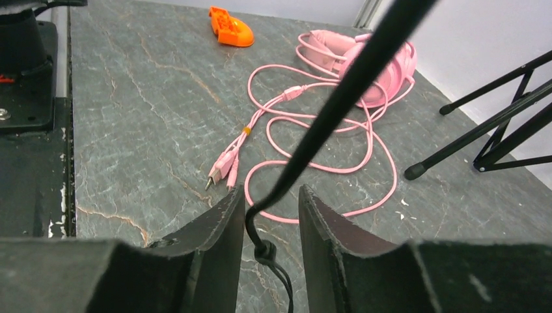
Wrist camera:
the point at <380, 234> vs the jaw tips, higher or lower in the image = lower
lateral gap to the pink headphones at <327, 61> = right 8.7 centimetres
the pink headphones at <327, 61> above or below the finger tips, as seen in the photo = above
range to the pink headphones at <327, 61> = 46.0 centimetres
